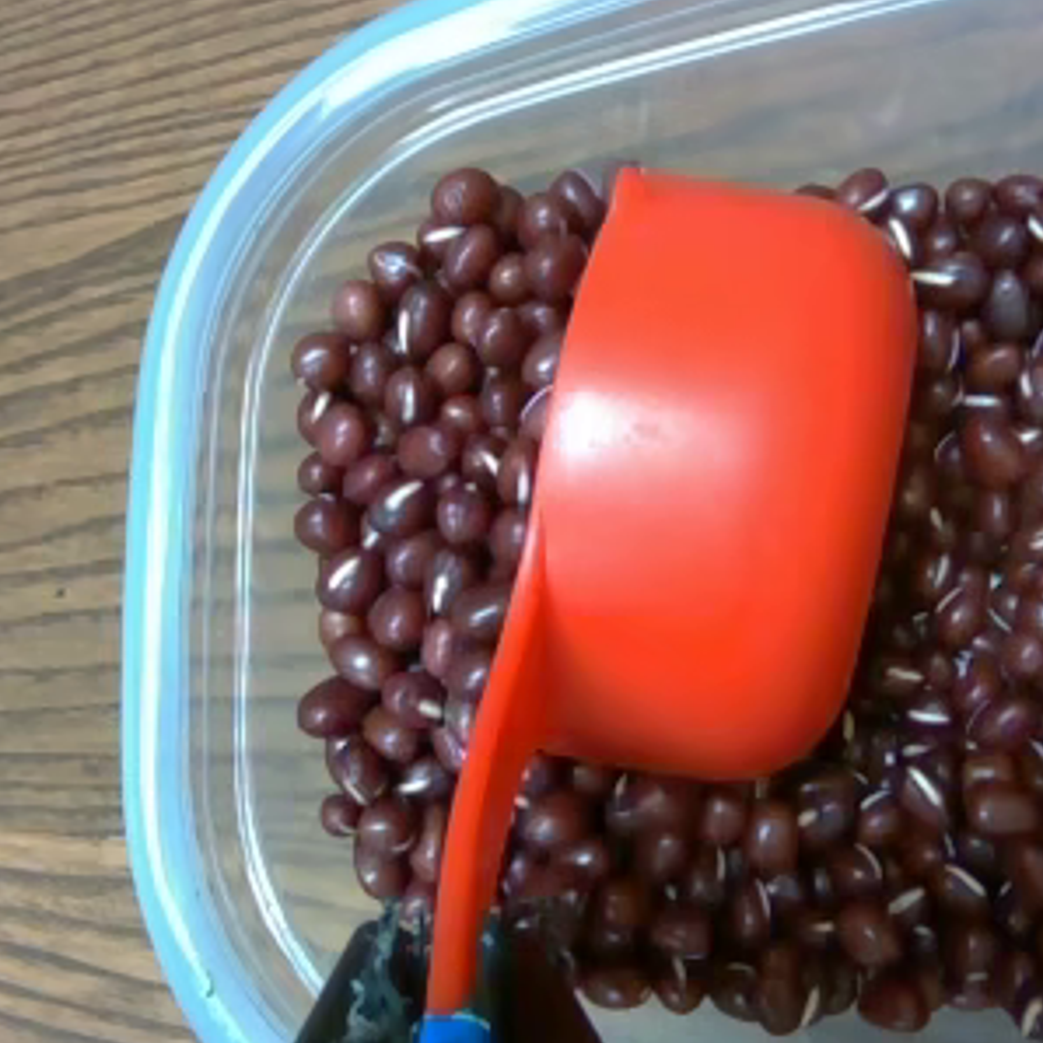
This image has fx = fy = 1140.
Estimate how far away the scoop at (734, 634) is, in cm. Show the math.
Real size: about 3.3 cm
Edge pixels: (517, 582), (853, 663)
Apparent size = sqrt((853 - 517)^2 + (663 - 582)^2) = 346 px
Distance from the camera = focal length * real size / apparent size = 1140 * 3.3 / 346 = 10.9 cm
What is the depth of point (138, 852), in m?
0.111
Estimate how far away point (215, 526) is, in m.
0.119
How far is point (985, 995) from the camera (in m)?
0.119
